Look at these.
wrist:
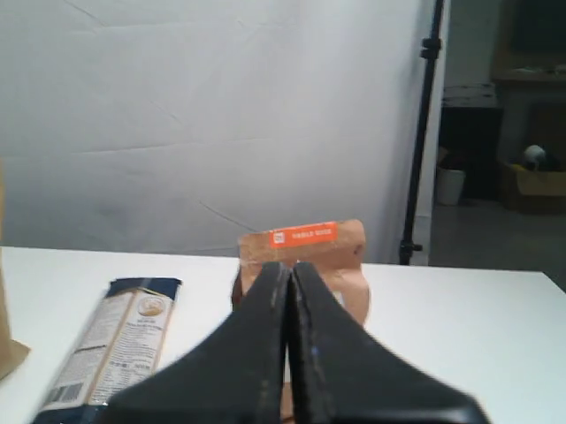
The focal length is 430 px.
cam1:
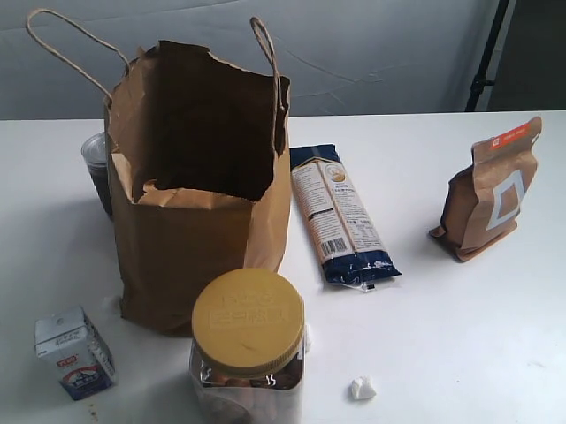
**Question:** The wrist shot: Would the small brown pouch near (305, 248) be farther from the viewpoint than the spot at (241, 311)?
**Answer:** yes

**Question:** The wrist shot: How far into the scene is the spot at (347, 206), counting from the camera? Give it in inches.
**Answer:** 37.2

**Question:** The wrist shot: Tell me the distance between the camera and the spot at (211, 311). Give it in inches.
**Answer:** 21.4

